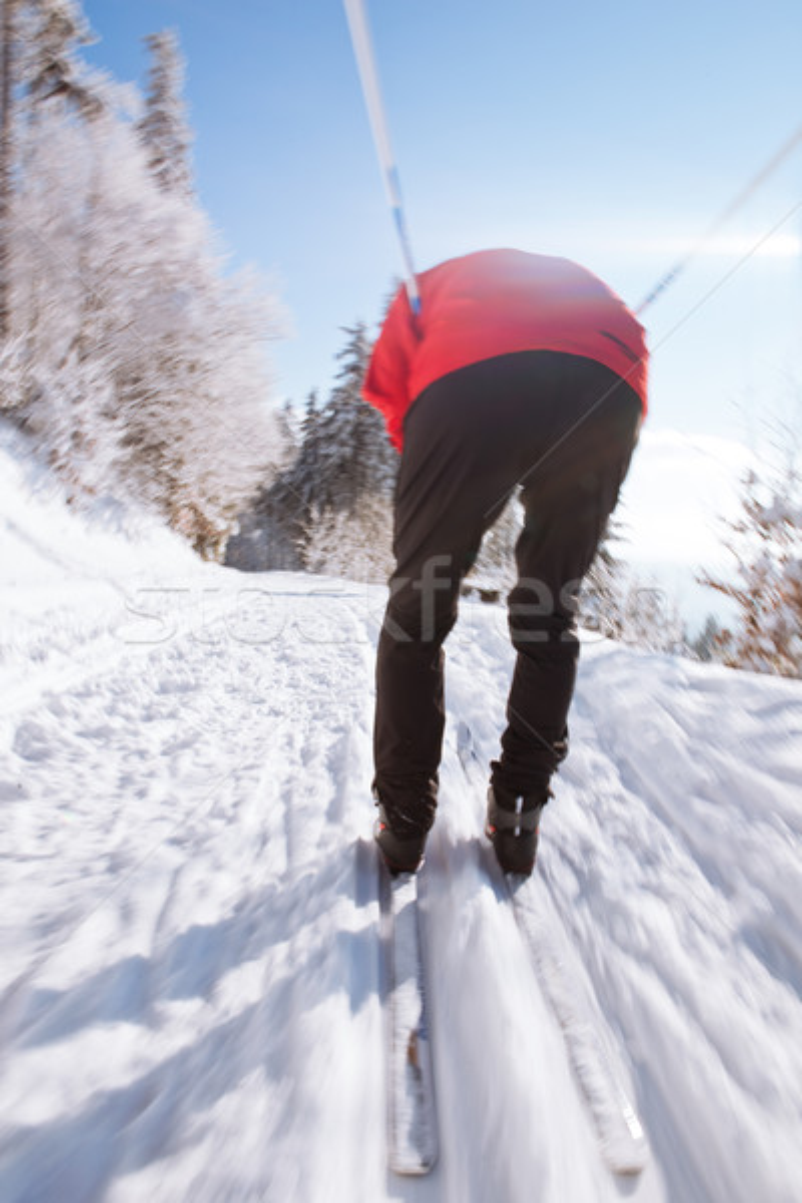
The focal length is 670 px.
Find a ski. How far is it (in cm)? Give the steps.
Location: (570, 1005)
Edge pixels: (462, 724), (638, 1169)
Apparent size = sqrt((638 - 462)^2 + (1169 - 724)^2) = 479 px
Actual size: about 71.4 cm
Distance = focal length * actual size / apparent size = 670 * 71.4 / 479 = 99.9 cm
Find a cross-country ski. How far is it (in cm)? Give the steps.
Location: (408, 1033)
Edge pixels: (399, 877), (416, 1173)
Apparent size = sqrt((416 - 399)^2 + (1173 - 877)^2) = 296 px
Actual size: about 42.4 cm
Distance = focal length * actual size / apparent size = 670 * 42.4 / 296 = 96.0 cm
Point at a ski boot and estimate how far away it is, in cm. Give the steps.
Location: (514, 829)
Edge pixels: (512, 794), (516, 873)
Apparent size = sqrt((516 - 512)^2 + (873 - 794)^2) = 79 px
Actual size: about 15.8 cm
Distance = focal length * actual size / apparent size = 670 * 15.8 / 79 = 134.0 cm
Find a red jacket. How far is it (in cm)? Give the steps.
Location: (498, 325)
Edge pixels: (373, 347), (622, 303)
Apparent size = sqrt((622 - 373)^2 + (347 - 303)^2) = 253 px
Actual size: about 45.4 cm
Distance = focal length * actual size / apparent size = 670 * 45.4 / 253 = 120.2 cm
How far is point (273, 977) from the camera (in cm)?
104.3
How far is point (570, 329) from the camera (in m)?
1.173
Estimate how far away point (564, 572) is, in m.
1.328
